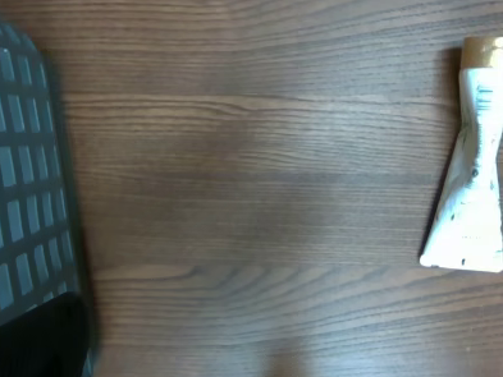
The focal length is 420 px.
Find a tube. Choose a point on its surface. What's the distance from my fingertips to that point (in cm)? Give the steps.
Where the fingertips would meet: pixel (296, 317), depth ≈ 9.5 cm
Tube: pixel (465, 243), depth ≈ 37.4 cm
Ahead = object depth − fingertip depth = 37.4 − 9.5 = 27.9 cm
Right of the fingertips ≈ 15.0 cm
Down from the fingertips ≈ 3.3 cm
Straight-line distance = √(ahead² + right² + down²) = √(27.9² + 15.0² + 3.3²) = 31.8 cm
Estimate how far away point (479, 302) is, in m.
0.405
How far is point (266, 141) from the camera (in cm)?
39.1
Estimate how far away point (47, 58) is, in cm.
38.4
